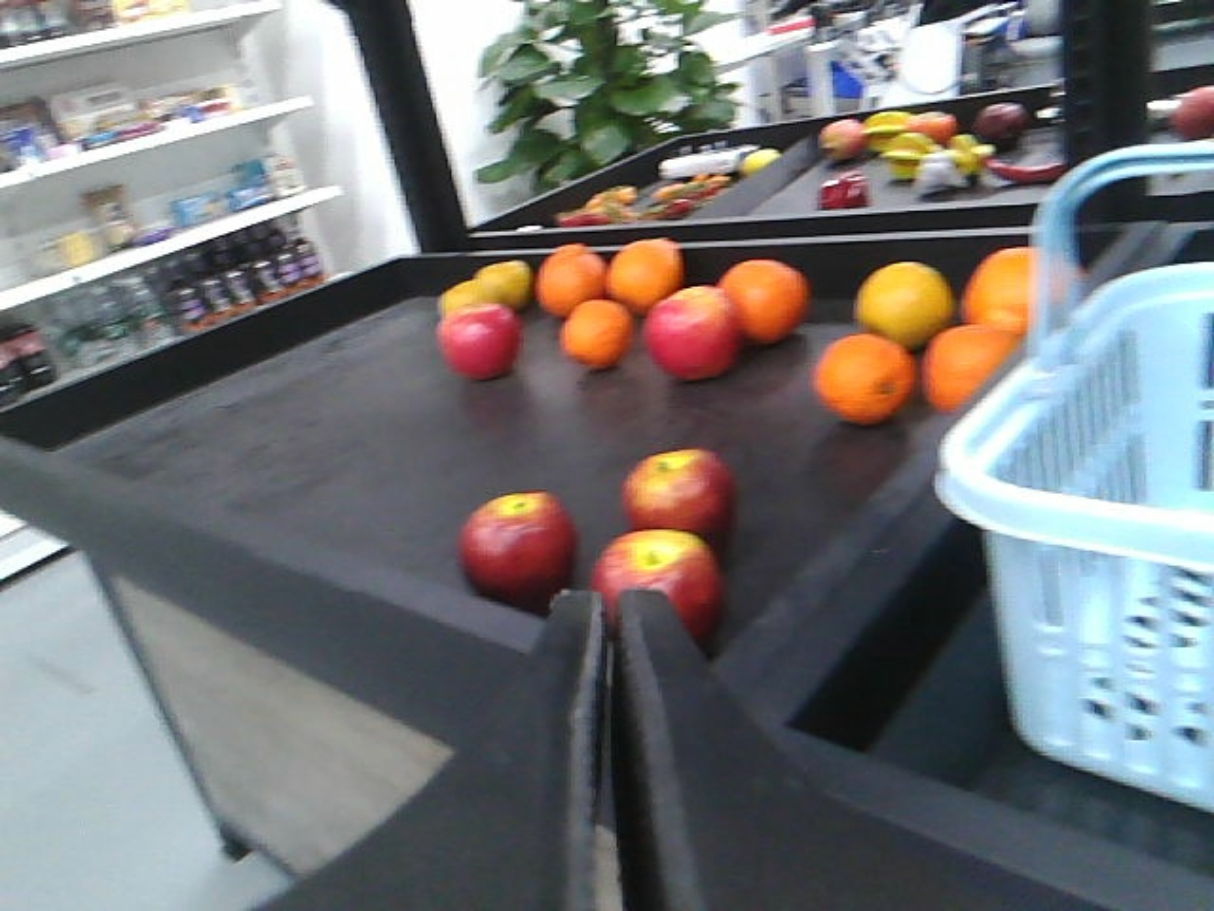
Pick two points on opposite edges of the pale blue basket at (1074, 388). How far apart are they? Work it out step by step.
Physical size ≈ 24.8 cm
Opposite edges: (1074, 169), (1074, 767)
Apparent size = 767 - 169 = 598 px
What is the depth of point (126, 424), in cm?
127.7
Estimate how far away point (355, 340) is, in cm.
143.2
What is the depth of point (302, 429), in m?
1.099
